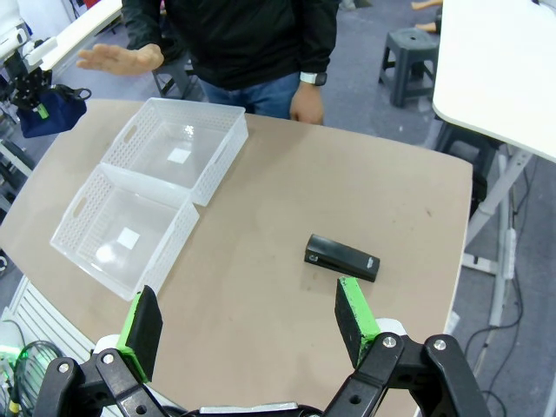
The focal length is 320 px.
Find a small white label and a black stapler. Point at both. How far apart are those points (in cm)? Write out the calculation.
Small white label: at (128, 238), depth ≈ 59.9 cm
Black stapler: at (325, 252), depth ≈ 45.7 cm
Offset across the image ≈ 37.8 cm
Depth offset = 59.9 − 45.7 = 14.2 cm
Distance = √(offset across the image² + depth offset²) = √(37.8² + 14.2²) = 40.4 cm
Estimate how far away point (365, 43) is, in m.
2.196
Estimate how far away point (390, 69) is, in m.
1.946
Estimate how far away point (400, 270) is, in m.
0.469
